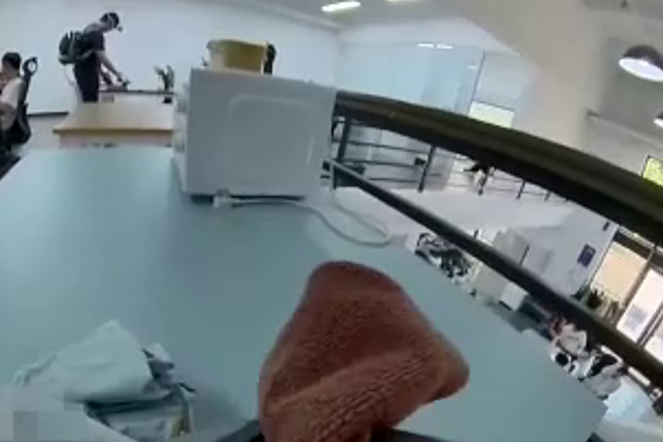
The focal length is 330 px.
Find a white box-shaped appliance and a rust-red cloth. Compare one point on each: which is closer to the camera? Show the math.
White box-shaped appliance: at (246, 135), depth ≈ 60.5 cm
Rust-red cloth: at (354, 361), depth ≈ 9.5 cm
Depths: 9.5 < 60.5
Closer: rust-red cloth
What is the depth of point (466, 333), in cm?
42.4
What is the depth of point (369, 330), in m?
0.098
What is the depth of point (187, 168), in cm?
59.5
